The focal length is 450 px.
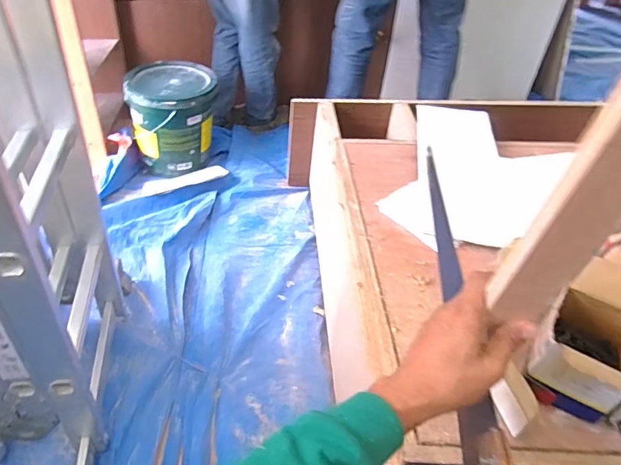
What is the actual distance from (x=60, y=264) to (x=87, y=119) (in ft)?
2.33

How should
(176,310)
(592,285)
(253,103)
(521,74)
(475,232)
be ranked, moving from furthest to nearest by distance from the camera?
(521,74), (253,103), (176,310), (475,232), (592,285)

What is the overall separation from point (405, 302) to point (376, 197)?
0.948ft

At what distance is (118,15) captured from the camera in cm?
155.9

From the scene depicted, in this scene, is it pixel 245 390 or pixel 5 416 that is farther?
pixel 245 390

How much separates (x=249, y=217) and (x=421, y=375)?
1.05 m

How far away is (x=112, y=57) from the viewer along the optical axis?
157.9 cm

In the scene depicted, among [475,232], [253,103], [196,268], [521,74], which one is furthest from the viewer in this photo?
[521,74]

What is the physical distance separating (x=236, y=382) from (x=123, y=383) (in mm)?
251

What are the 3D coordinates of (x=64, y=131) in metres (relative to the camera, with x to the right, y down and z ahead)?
(-0.424, -0.174, 0.719)

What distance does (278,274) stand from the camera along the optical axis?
1.24 m

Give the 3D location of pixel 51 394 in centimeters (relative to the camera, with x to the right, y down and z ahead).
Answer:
(-41.8, 26.2, 68.4)

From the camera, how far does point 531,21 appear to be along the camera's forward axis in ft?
6.35

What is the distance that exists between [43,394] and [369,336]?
0.53 metres

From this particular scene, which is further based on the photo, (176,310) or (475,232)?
(176,310)

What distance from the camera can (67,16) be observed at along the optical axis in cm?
117.3

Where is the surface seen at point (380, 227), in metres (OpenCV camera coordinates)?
(0.130, -0.012, 0.923)

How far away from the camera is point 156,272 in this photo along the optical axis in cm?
120.0

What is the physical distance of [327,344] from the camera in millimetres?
1087

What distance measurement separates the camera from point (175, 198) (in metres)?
1.42

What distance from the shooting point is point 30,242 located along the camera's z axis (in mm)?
514

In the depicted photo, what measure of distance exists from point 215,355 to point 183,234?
419 millimetres

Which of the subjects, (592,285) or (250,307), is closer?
(592,285)
